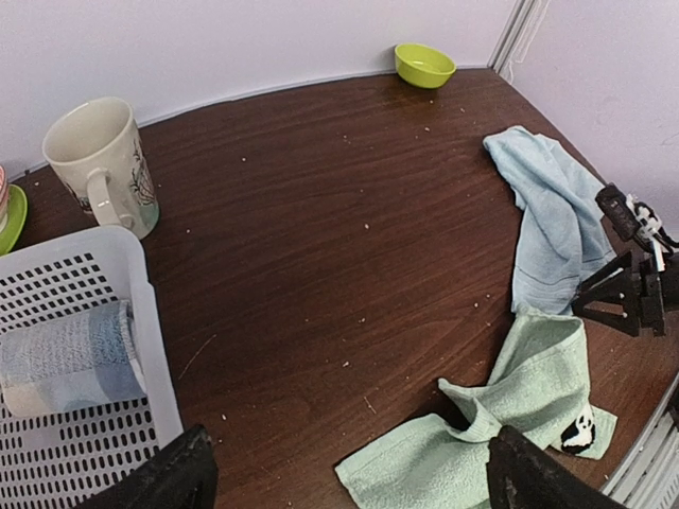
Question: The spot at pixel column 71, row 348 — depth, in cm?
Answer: Depth: 22.5cm.

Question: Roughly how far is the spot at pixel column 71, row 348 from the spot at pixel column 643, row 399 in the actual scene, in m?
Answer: My estimate is 0.645m.

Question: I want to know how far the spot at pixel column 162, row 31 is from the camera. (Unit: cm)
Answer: 35.8cm or so.

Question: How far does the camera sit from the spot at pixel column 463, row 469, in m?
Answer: Depth: 0.243m.

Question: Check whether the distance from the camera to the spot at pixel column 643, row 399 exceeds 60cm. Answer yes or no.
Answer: No

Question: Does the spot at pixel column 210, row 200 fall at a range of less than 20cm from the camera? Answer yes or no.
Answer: No

